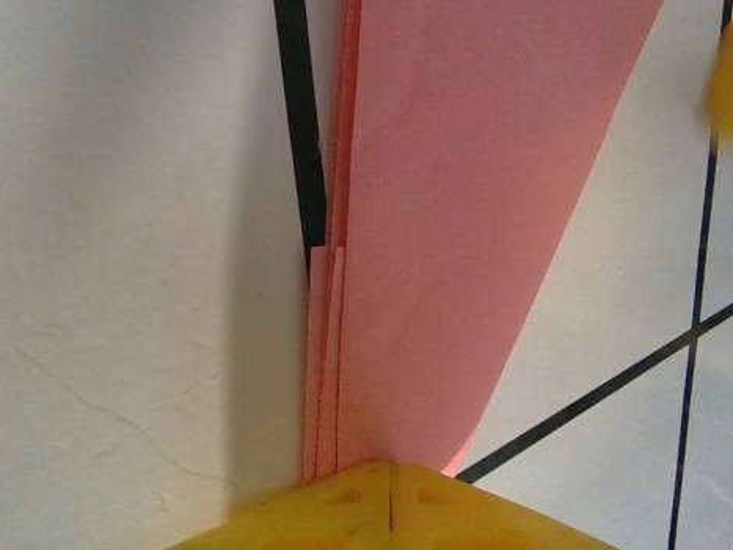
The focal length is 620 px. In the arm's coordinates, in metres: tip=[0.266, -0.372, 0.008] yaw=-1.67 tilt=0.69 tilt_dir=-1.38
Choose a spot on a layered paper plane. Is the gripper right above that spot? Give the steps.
Layered paper plane: pixel (454, 123)
Spot straight below the gripper: (376, 489)
Error right in the image ≈ 0.012 m
Error up in the image ≈ 0.054 m
Image right, in the arm's axes = (cos(yaw), sin(yaw)) = (cos(-1.67), sin(-1.67)) = (-0.099, -0.995)
Image up, in the arm's axes = (-sin(yaw), cos(yaw)) = (0.995, -0.099)
Move = error right × image right + error up × image up = 0.012 × (-0.099, -0.995) + 0.054 × (0.995, -0.099) = (0.053, -0.017) m
Target = tip + move = (0.266, -0.372) + (0.053, -0.017) = (0.319, -0.389) m
Length of the move = √(0.053² + (-0.017)²) = 0.056 m
Lined up (within 0.02 m)? 0.056 ≥ 0.02, so no
